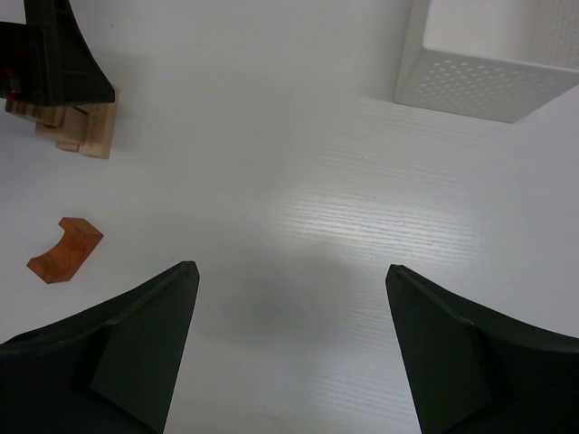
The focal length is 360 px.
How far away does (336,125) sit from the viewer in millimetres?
350

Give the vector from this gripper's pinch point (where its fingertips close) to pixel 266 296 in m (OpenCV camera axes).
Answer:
(-0.026, 0.051, 0.197)

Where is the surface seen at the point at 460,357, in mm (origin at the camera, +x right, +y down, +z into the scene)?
(39, 32, 83)

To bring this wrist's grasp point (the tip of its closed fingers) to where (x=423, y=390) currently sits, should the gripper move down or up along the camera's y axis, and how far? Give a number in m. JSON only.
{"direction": "down", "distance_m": 0.030}

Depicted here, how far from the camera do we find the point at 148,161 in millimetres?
362

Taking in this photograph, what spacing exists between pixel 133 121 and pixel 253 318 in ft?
0.773

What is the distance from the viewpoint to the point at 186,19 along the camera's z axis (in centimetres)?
36.7

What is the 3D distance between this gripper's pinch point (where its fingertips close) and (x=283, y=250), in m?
0.199

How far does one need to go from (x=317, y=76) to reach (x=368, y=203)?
13.7 centimetres

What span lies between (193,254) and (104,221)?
0.100 meters

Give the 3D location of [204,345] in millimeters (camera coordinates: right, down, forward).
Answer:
(-89, 122, 348)

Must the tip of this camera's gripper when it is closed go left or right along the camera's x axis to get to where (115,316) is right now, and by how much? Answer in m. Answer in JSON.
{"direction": "left", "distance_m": 0.042}

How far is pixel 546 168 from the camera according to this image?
1.095 feet

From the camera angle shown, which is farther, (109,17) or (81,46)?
(109,17)

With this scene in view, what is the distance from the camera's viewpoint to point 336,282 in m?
0.342

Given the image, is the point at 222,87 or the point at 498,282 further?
the point at 222,87

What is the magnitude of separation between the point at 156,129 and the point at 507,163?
349 millimetres

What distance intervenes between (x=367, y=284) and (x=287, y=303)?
79mm

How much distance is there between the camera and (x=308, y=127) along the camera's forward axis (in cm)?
35.2

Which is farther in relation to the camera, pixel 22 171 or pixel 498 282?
pixel 22 171

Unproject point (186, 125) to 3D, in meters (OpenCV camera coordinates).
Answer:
(-0.111, -0.098, 0.361)

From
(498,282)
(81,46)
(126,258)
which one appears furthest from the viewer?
(126,258)

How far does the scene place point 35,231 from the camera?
367 mm

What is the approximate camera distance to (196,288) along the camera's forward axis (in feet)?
0.490

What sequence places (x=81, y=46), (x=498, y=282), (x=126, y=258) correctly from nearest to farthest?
(x=81, y=46) → (x=498, y=282) → (x=126, y=258)

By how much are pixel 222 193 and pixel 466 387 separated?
30.4 centimetres

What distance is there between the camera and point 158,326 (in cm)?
10.7
